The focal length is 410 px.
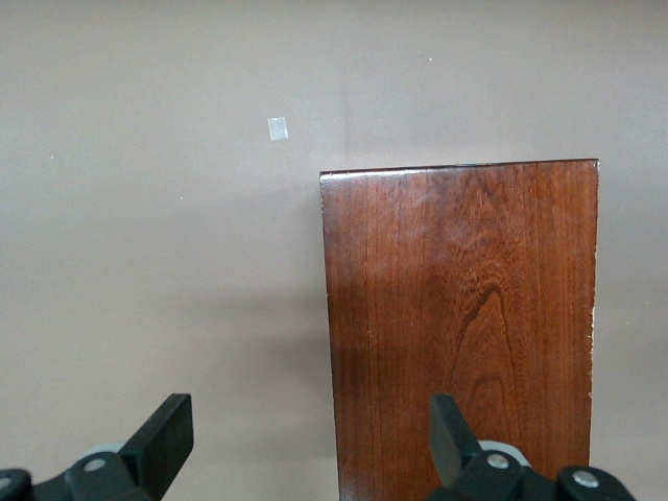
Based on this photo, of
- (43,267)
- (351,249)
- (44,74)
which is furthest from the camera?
(43,267)

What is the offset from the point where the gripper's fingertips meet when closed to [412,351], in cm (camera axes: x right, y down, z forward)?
(8.2, 2.9, 22.1)

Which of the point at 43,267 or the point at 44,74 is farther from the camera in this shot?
the point at 43,267

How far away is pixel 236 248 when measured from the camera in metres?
0.577

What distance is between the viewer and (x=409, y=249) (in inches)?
14.64

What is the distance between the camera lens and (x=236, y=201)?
56.9 cm

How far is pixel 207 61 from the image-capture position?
542 millimetres

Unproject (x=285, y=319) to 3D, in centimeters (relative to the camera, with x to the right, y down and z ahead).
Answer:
(-7.6, 9.5, 59.2)

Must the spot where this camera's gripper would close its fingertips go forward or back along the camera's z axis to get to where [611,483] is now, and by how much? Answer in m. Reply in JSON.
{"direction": "back", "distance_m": 0.071}

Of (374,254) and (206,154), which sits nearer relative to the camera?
(374,254)

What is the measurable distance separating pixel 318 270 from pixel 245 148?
0.199 m

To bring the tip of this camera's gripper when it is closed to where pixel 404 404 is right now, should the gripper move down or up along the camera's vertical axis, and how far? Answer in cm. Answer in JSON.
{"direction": "down", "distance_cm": 8.3}

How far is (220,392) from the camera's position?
1.980ft

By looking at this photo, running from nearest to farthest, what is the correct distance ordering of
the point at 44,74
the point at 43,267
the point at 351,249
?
the point at 351,249, the point at 44,74, the point at 43,267

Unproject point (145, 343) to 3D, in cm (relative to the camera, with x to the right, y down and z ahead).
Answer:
(-28.2, 13.1, 59.1)

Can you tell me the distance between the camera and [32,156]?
0.552m

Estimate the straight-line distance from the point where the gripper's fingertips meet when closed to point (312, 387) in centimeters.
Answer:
46.4

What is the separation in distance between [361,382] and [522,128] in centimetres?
42.3

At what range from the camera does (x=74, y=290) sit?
578mm

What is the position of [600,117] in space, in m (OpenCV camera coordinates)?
(0.373, -0.195, 0.567)

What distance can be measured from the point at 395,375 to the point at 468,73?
0.422 metres

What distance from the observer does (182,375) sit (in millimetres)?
598

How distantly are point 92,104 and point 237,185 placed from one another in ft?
0.728

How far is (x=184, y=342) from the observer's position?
0.592 meters

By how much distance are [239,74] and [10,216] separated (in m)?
0.377

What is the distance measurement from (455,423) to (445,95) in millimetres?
525

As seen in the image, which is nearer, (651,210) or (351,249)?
(351,249)
